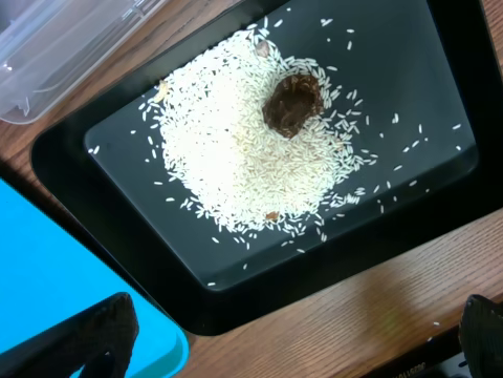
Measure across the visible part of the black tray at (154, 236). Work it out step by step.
Physical span ≈ 27.3 cm
Edge pixels: (90, 231), (493, 50)
Span in pixels = √((493 - 90)² + (231 - 50)²) = 442 px
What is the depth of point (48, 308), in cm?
30.2
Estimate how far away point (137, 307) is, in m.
0.305
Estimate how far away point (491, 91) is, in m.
0.206
